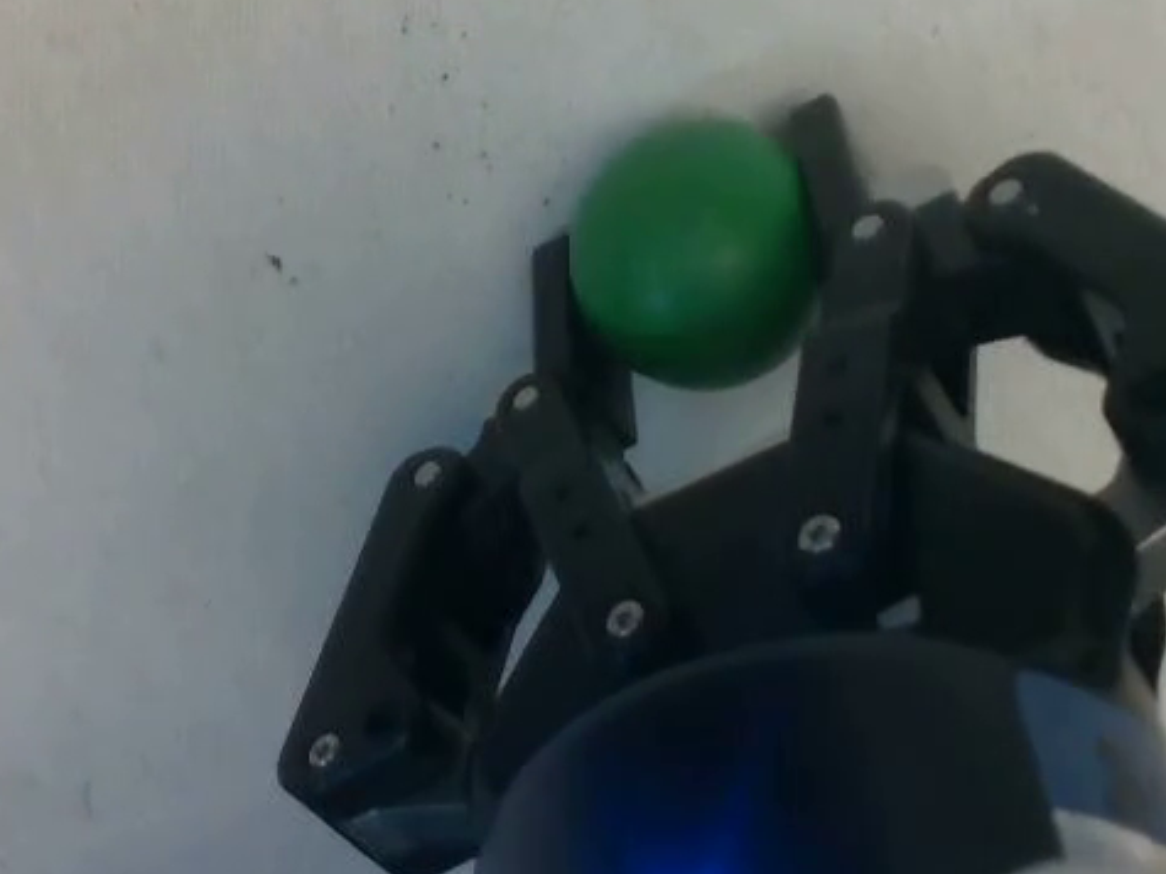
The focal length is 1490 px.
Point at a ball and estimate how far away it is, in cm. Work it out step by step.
Location: (695, 254)
Edge pixels: (675, 121), (713, 389)
Size in pixels = √((713 − 675)² + (389 − 121)²) = 271 px
Physical size ≈ 4.3 cm
Depth = focal length × physical size / size in pixels = 1490 × 4.3 / 271 = 23.6 cm
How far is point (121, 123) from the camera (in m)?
0.245
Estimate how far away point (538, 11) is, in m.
0.240
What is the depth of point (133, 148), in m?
0.248
